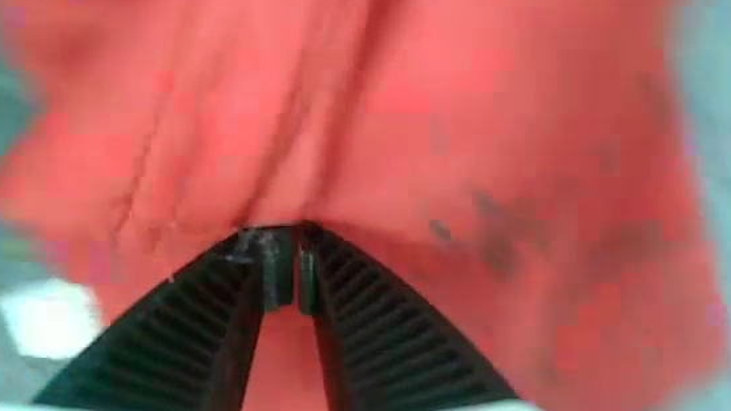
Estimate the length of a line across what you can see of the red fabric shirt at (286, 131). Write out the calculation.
Physical size ≈ 14.9 cm
Endpoints: (27, 131), (679, 131)
Size in pixels = 679 − 27 = 652 px
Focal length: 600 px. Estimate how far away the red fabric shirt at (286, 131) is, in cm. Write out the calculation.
Distance = focal length × physical size ÷ size in pixels = 600 × 14.9 ÷ 652 = 13.7 cm
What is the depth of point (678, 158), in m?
0.147
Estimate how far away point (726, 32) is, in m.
0.144
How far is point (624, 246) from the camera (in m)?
0.151
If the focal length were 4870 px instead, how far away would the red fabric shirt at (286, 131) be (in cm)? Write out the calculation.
Distance = focal length × physical size ÷ size in pixels = 4870 × 14.9 ÷ 652 = 111.3 cm
